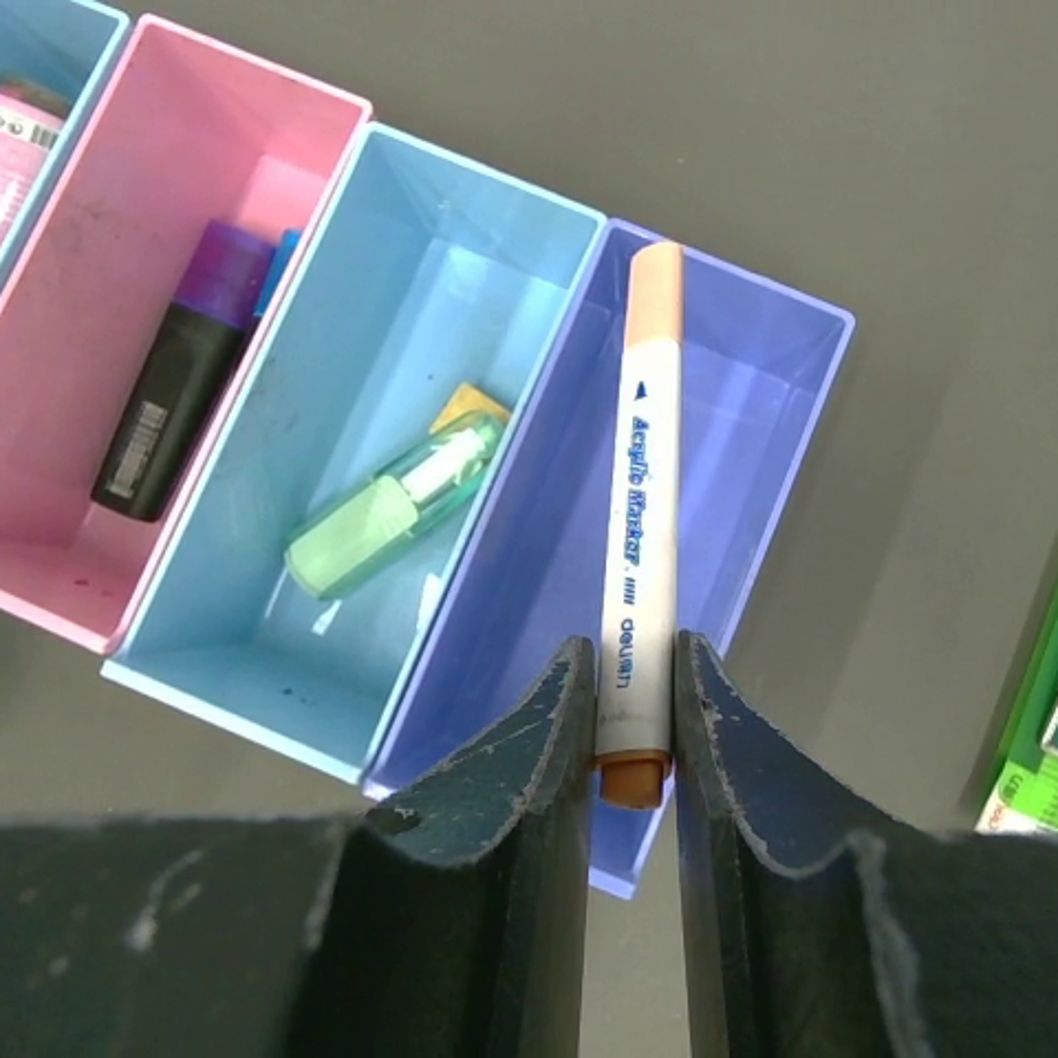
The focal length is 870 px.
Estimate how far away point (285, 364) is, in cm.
24.7
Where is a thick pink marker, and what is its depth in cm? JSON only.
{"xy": [14, 126], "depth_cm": 26.5}
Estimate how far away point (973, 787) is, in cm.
29.6
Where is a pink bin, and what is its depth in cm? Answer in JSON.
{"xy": [206, 133], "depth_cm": 28.1}
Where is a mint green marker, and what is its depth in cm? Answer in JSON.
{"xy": [373, 527], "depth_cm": 28.0}
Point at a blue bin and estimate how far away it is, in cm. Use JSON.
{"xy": [441, 274], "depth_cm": 30.7}
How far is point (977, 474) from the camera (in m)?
0.306
